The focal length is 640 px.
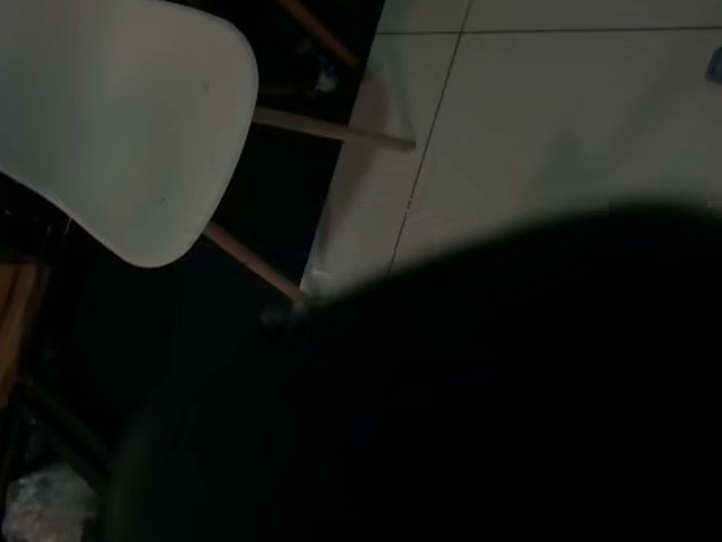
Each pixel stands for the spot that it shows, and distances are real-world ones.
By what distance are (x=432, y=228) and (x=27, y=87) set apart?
715 mm

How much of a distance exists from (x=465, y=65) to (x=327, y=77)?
0.900ft

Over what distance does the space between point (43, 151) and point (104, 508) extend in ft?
2.972

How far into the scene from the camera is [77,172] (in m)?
1.034

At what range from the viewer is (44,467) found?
60.69 inches

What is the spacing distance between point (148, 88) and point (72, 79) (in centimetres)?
14.3

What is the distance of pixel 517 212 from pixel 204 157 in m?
0.505

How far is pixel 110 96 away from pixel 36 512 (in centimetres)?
105.9

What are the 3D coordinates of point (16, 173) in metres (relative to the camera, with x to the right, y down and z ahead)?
(-0.571, -0.162, 1.003)

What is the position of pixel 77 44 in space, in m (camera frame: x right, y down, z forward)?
(-0.464, -0.370, 0.999)

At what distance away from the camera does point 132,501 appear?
14.4cm

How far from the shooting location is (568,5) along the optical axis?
1057 mm

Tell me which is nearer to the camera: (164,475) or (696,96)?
(164,475)

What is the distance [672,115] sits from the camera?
3.087ft

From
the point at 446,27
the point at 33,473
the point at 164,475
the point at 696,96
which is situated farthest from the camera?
the point at 33,473

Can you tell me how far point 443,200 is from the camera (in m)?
1.126

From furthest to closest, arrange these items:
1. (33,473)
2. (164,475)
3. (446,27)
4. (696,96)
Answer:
(33,473) → (446,27) → (696,96) → (164,475)

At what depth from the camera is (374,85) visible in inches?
49.51

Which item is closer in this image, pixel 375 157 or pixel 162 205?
pixel 162 205

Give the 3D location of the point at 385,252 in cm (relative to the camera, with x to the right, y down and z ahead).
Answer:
(4.2, -3.4, 117.7)

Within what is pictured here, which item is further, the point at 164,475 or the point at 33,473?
the point at 33,473

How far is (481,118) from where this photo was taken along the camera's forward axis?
3.651ft

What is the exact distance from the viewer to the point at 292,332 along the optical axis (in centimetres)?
13.5
